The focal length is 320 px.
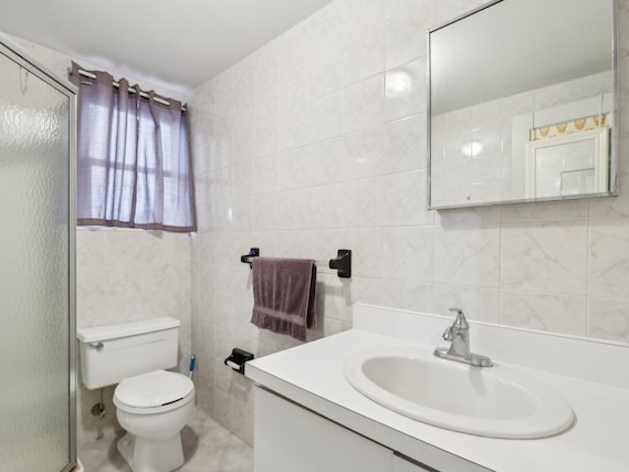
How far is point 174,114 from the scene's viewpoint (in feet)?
7.26

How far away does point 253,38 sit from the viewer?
1.70 metres

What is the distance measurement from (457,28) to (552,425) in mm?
1124

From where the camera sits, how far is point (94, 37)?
1.67 m

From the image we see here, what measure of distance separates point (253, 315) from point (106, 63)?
1.77 m

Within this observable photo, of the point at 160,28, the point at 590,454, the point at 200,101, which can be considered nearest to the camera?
the point at 590,454

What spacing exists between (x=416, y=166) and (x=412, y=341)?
622mm

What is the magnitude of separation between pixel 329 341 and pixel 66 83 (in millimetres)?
1421

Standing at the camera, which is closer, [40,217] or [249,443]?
[40,217]

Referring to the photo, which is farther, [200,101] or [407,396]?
[200,101]

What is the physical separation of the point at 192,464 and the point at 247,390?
0.44 m

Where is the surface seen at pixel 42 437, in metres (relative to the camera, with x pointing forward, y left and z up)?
(1.12, 0.97, -0.72)

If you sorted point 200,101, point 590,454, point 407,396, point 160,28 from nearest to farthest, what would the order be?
1. point 590,454
2. point 407,396
3. point 160,28
4. point 200,101

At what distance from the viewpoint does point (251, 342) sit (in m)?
1.82

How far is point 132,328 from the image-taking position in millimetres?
1849

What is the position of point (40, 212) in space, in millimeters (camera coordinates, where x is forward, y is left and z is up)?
(1125, 982, 83)

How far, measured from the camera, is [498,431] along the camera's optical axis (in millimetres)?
593

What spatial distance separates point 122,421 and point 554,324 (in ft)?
6.00

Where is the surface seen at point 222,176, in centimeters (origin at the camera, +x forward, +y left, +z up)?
(202, 58, 38)

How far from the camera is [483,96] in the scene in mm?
1036

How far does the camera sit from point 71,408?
1.26m

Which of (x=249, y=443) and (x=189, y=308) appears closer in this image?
(x=249, y=443)

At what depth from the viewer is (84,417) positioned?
6.08 ft
